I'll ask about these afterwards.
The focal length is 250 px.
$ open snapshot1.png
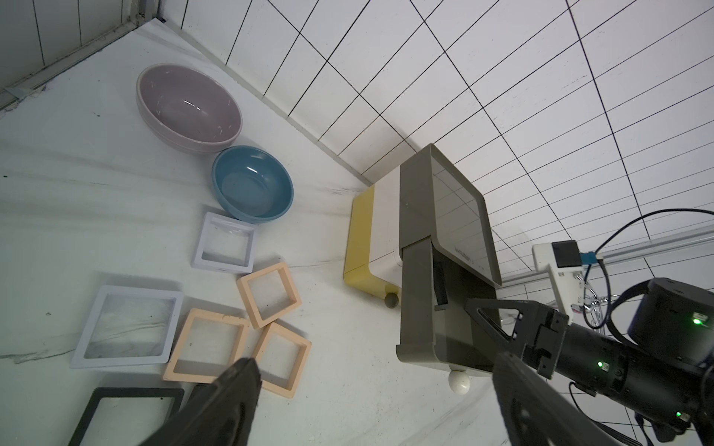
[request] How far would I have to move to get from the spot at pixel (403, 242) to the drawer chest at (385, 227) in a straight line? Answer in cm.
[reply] about 6.1 centimetres
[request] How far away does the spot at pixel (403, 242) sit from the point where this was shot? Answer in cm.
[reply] about 38.6 centimetres
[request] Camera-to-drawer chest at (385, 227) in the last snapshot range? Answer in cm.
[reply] about 43.9 centimetres
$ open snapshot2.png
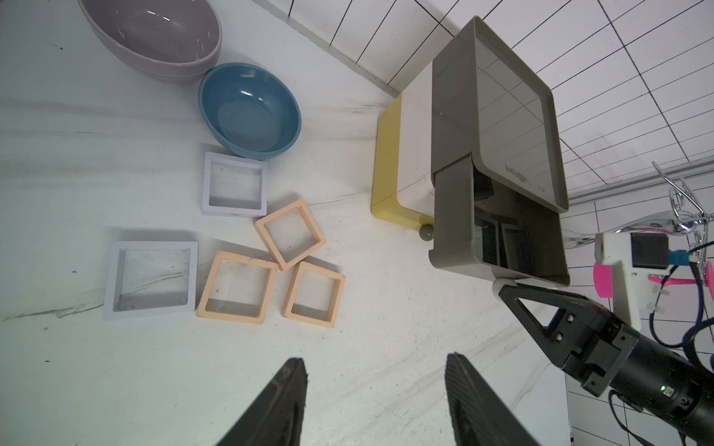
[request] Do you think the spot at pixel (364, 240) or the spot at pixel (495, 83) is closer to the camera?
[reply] the spot at pixel (495, 83)
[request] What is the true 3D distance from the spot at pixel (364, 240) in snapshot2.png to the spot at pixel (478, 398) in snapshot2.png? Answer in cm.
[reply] about 34.9 centimetres
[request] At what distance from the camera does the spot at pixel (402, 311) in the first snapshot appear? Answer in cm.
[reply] about 33.1 centimetres
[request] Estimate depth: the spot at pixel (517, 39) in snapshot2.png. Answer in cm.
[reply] about 42.2 centimetres
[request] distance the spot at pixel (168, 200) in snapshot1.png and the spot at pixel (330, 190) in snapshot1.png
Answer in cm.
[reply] about 29.1 centimetres
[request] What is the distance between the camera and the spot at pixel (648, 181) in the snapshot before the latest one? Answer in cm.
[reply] about 56.4 centimetres
